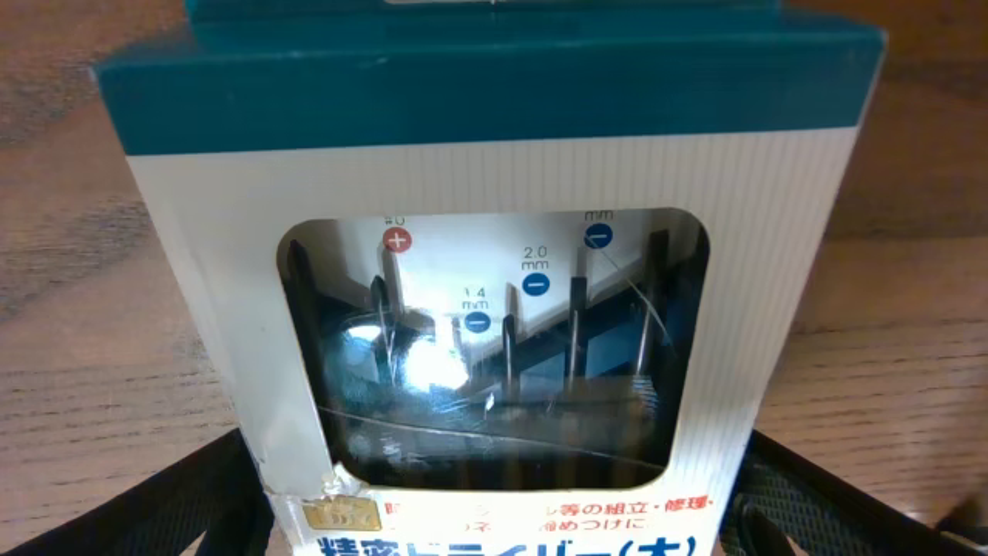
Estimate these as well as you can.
Q: What left-right and up-down translation of the end effector aligns it with the screwdriver box near (488, 198), leaving depth alone (centimetres)?
A: Right: 0.0 centimetres; up: 5.7 centimetres
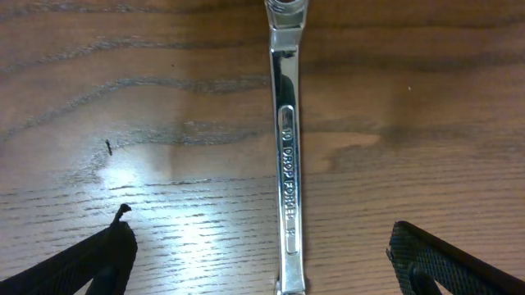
Q: What left-right and up-down translation of the end effector aligns it with the shiny silver wrench near (289, 29), leaving depth alone (centimetres)?
A: Right: 1.0 centimetres; up: 7.0 centimetres
